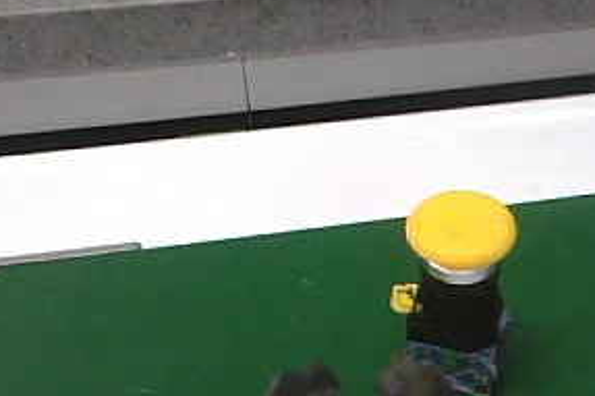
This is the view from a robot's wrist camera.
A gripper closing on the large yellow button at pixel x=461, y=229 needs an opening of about 3.8 centimetres.
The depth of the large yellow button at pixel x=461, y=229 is 35.2 centimetres.
